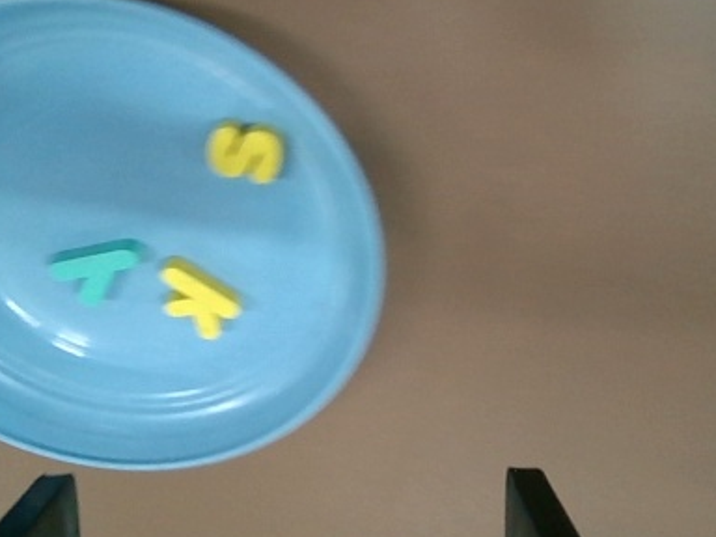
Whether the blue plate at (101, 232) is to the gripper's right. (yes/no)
No

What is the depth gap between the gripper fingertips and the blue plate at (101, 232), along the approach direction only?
~114 mm

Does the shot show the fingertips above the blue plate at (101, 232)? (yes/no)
No

